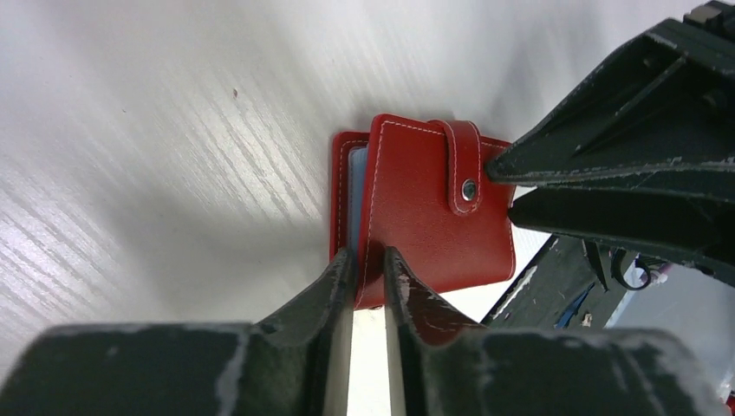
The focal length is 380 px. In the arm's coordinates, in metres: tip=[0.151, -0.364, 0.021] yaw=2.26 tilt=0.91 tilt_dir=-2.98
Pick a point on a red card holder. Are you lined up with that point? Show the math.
Red card holder: pixel (445, 223)
Where the gripper would land if lowered straight down: (368, 255)
Gap right in the image: about 0.036 m
Gap up in the image: about 0.011 m
Image right, in the arm's axes = (cos(yaw), sin(yaw)) = (cos(2.26), sin(2.26)) = (-0.636, 0.772)
Image up, in the arm's axes = (-sin(yaw), cos(yaw)) = (-0.772, -0.636)
Move = gap right * image right + gap up * image up = 0.036 * (-0.636, 0.772) + 0.011 * (-0.772, -0.636) = (-0.031, 0.021) m
Goal = tip + move = (0.151, -0.364) + (-0.031, 0.021) = (0.120, -0.343) m
Length of the move = sqrt((-0.031)^2 + 0.021^2) = 0.037 m
Lined up (within 0.02 m)? 0.037 >= 0.02, so no
